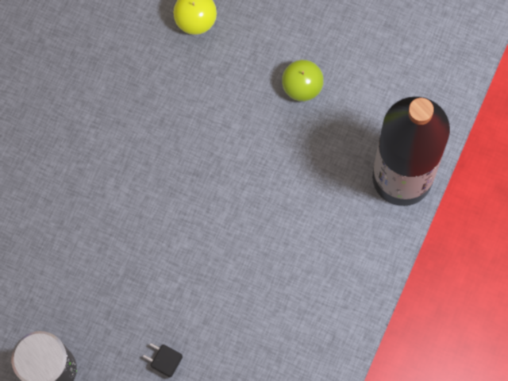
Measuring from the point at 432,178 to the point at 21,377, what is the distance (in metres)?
0.624

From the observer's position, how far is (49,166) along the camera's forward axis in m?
2.173

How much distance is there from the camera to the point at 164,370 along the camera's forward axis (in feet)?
6.813

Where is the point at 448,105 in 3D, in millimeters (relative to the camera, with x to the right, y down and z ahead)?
(286, -124, 2185)

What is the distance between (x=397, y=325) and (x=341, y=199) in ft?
2.331

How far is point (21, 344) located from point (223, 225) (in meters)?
0.344

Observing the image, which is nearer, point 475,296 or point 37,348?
point 37,348

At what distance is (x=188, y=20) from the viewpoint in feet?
7.131

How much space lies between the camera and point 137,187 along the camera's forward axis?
7.093 feet

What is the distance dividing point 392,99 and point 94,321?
541 millimetres

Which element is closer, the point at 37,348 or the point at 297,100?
the point at 37,348

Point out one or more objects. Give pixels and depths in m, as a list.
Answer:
- bottle [409,150]: 1.910 m

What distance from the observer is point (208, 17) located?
7.145ft

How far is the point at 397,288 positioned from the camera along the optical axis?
2115 millimetres

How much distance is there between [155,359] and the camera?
208.1 cm

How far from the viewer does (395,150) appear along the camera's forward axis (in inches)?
75.65

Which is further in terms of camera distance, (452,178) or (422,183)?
(452,178)

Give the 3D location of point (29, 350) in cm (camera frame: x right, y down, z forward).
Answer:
(-30.0, 21.4, 199.1)
